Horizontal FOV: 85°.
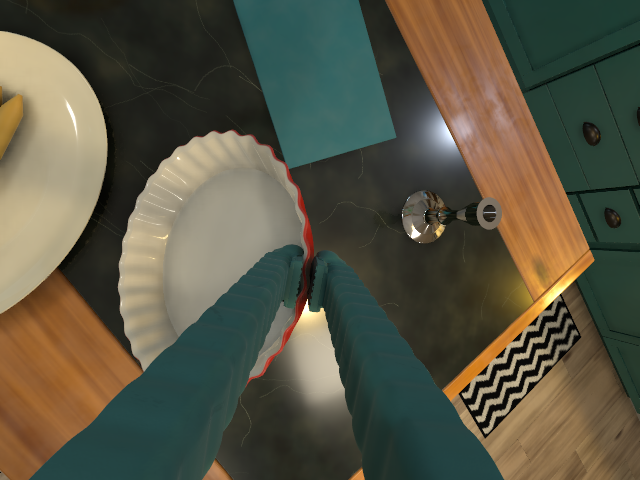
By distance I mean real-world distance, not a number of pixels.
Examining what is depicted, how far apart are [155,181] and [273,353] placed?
24.6 centimetres

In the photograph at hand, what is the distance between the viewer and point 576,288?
195.0 cm

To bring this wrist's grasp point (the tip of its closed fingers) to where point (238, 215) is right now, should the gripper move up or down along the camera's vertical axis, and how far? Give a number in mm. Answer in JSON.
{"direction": "up", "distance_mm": 57}

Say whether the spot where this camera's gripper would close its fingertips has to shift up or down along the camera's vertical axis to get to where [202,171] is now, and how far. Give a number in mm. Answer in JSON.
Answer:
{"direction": "up", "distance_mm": 108}

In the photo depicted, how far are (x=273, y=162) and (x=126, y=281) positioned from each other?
232 mm

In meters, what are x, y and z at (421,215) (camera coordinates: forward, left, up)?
(0.572, -0.165, 0.040)

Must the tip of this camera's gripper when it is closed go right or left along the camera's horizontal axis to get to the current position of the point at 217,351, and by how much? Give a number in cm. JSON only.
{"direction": "left", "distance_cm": 2.1}

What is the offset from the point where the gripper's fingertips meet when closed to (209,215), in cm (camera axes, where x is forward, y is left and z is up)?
(9.3, 11.2, 5.9)

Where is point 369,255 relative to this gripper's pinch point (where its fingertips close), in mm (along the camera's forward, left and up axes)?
(258, -90, 7)

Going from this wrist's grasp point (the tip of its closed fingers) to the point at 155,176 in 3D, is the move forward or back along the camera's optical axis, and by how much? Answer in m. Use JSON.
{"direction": "forward", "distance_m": 0.092}

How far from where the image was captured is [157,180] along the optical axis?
39.6cm

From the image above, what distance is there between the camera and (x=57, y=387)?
42.5 centimetres

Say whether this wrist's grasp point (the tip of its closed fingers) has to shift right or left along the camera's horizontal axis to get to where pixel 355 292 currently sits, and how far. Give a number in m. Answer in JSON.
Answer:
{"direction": "right", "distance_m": 0.033}

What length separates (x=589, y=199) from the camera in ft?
4.911

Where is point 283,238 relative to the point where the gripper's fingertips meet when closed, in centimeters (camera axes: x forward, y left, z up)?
(3.6, 2.3, 3.3)

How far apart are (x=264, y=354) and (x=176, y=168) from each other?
226 millimetres

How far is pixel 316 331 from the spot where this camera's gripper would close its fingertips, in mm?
256

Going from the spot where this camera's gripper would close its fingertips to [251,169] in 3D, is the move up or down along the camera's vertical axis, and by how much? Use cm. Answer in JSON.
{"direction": "up", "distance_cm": 10.6}

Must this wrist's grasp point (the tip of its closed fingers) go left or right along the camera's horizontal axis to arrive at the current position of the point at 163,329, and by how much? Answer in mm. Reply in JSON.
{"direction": "left", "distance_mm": 162}

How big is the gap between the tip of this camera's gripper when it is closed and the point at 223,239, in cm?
12.4
